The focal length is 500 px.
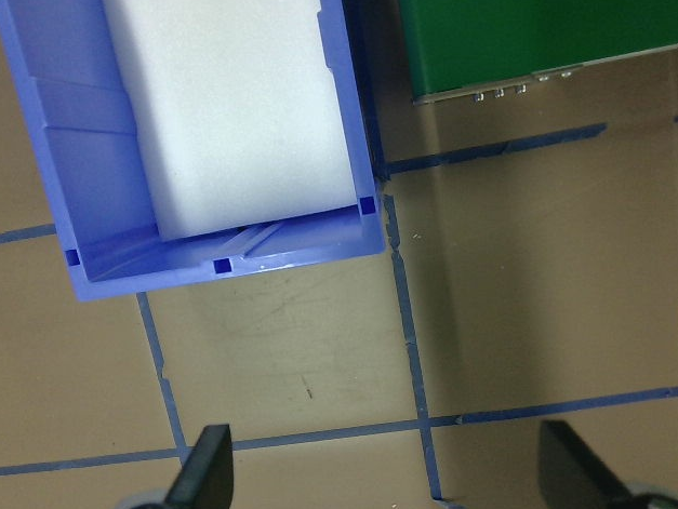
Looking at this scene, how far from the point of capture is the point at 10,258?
478 mm

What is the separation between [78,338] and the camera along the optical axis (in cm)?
49.0

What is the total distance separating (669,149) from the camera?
0.399 meters

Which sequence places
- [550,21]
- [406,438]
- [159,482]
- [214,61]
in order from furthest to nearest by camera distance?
1. [159,482]
2. [406,438]
3. [214,61]
4. [550,21]

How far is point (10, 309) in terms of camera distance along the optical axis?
1.609 feet

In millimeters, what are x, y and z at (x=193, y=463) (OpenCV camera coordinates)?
(-35, 50, 120)

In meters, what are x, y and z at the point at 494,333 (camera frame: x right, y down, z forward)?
(0.139, 0.071, 0.446)

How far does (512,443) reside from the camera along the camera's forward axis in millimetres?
467

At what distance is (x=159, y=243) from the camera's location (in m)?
0.411

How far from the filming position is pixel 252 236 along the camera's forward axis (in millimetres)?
376

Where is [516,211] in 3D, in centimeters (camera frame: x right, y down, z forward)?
(15.0, -3.7, 42.2)

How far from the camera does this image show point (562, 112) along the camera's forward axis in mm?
401

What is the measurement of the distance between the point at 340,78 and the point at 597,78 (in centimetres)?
23.6

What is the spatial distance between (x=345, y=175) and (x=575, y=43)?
0.596ft

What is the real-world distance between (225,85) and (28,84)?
136 millimetres

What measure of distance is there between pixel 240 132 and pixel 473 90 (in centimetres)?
17.9

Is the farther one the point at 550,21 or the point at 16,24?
the point at 550,21

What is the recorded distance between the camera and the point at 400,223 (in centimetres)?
43.4

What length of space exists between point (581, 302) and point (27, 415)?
1.808 ft

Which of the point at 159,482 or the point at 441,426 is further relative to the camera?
the point at 159,482

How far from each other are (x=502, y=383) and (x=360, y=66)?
0.305 metres

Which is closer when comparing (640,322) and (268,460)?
(640,322)

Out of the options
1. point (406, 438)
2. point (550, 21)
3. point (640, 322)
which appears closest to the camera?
point (550, 21)
